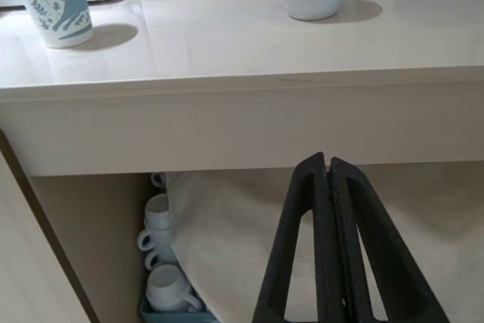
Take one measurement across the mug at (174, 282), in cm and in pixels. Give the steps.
True size: about 7.5 cm
Edge pixels: (174, 265), (174, 312)
Apparent size = 312 - 265 = 47 px
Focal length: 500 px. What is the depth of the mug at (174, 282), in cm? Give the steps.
Distance from the camera = focal length * true size / apparent size = 500 * 7.5 / 47 = 79.8 cm
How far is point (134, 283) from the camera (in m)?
0.812
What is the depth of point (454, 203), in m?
0.725
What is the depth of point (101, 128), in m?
0.482
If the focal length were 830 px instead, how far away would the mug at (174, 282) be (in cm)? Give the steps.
Distance from the camera = focal length * true size / apparent size = 830 * 7.5 / 47 = 132.4 cm
